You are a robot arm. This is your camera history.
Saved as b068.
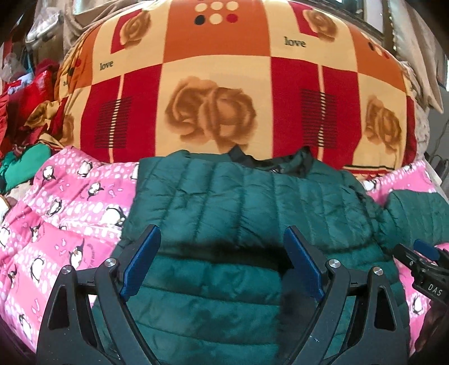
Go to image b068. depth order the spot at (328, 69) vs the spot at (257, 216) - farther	The spot at (328, 69)
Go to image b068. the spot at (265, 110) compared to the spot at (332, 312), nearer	The spot at (332, 312)
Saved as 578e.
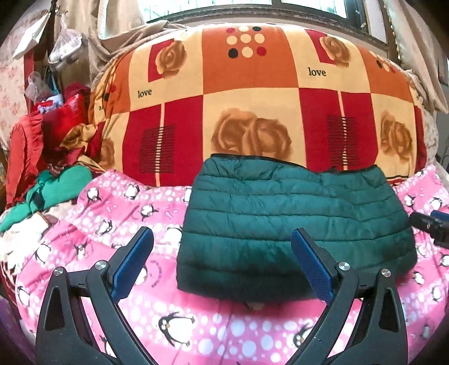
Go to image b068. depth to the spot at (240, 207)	22.2 cm
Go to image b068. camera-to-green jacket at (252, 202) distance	23.0 cm
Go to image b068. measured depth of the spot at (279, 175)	28.7 cm
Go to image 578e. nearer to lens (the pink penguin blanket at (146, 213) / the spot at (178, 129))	The pink penguin blanket at (146, 213)
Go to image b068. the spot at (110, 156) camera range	37.9 cm
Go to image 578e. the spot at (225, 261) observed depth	20.0 cm
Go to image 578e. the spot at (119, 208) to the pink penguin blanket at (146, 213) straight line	8.8 cm
